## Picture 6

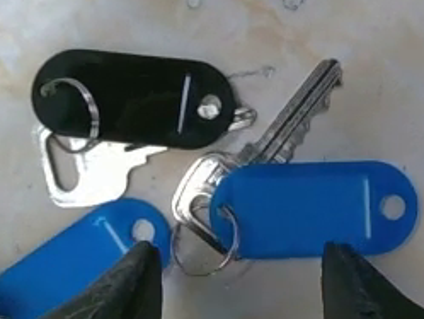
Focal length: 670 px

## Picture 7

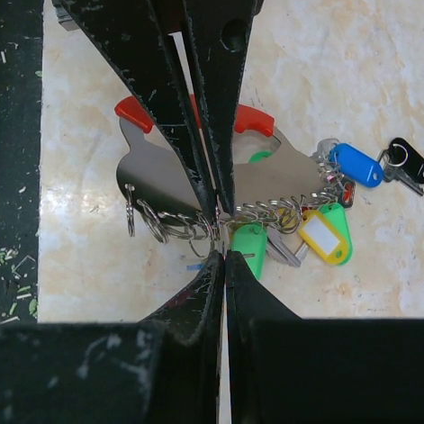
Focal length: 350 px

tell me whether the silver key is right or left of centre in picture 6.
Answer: right
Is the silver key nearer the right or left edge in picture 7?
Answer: right
